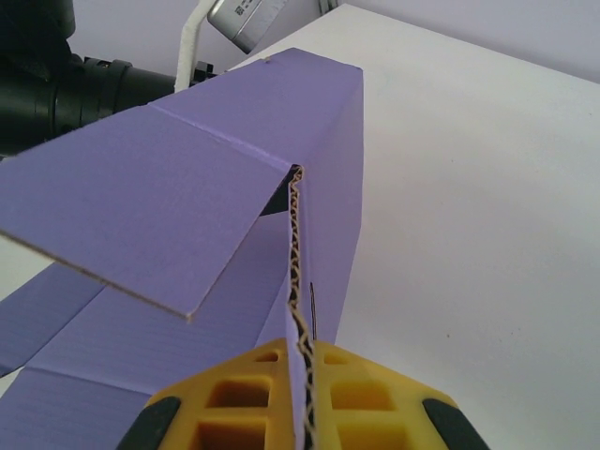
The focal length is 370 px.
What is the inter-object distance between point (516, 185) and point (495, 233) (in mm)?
63

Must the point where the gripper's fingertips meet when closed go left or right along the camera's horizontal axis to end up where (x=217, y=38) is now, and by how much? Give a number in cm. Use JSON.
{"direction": "left", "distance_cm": 15.1}

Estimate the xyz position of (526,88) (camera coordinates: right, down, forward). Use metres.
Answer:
(0.265, -0.160, 0.428)

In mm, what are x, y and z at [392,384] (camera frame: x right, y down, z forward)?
(17, 30, 69)

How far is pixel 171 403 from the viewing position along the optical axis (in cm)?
6.3

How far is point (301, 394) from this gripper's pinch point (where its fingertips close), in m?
0.031

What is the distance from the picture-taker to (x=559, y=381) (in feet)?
0.813

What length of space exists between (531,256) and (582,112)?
0.199m

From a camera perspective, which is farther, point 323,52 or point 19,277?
point 323,52

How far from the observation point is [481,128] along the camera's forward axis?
1.334 feet

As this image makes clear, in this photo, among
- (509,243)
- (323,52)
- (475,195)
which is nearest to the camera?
(509,243)

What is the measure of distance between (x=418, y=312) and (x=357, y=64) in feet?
1.305

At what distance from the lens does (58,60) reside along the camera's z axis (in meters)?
0.187

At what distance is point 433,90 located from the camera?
466mm

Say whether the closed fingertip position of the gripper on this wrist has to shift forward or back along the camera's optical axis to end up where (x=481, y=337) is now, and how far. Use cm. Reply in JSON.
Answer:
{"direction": "forward", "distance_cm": 18.3}

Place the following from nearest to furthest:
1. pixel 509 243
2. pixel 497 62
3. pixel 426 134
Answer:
pixel 509 243
pixel 426 134
pixel 497 62

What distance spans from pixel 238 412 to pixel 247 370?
14 millimetres

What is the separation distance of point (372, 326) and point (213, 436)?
25.6 cm

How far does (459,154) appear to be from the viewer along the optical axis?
0.391 meters

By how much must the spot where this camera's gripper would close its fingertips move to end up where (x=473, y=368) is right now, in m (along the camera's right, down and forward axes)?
(0.124, 0.070, 0.171)

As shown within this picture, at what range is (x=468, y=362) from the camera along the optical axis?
268 mm

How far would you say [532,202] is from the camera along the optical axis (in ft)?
1.099

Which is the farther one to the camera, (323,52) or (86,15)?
(323,52)

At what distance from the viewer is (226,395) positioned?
7.2 centimetres

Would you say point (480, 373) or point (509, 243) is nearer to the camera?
point (480, 373)

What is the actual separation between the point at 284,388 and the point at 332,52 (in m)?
0.604

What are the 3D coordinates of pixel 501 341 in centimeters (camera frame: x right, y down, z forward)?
(14.9, 8.8, 27.1)
